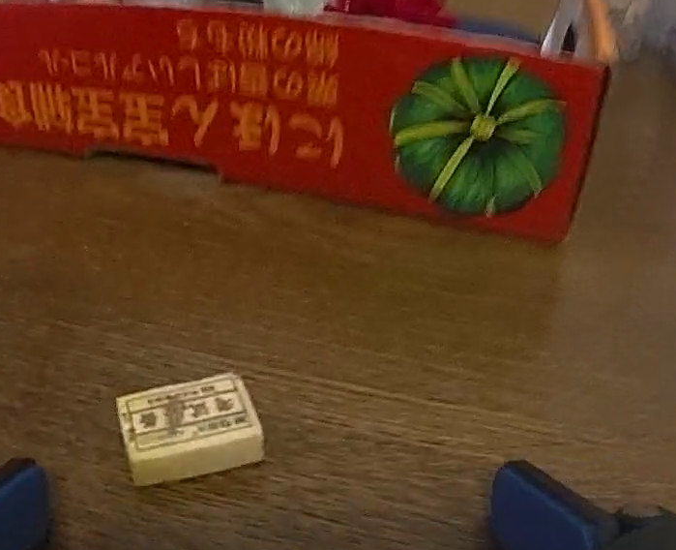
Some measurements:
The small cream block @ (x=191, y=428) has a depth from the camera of 15.8 centimetres.
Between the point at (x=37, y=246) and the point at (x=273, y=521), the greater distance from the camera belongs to the point at (x=37, y=246).
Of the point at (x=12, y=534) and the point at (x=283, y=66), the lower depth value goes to the point at (x=12, y=534).
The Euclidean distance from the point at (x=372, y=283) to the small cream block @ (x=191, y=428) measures 8.8 centimetres.
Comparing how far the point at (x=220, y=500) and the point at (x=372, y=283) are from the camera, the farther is the point at (x=372, y=283).
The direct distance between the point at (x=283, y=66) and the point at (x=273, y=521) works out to 15.0 centimetres.
